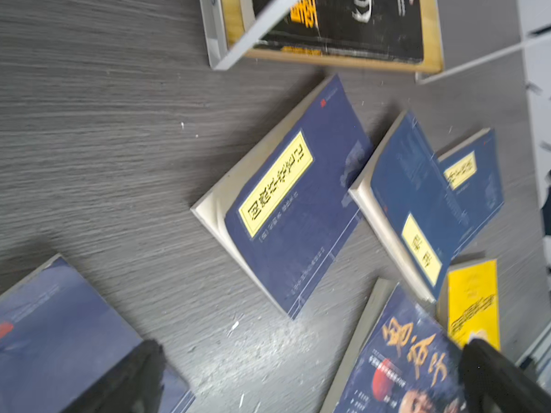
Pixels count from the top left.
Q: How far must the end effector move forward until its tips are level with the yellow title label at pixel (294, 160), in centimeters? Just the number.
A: 19.3
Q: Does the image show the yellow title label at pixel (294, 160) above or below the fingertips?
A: above
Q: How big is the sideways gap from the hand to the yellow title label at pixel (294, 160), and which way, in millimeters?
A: 11 to the left
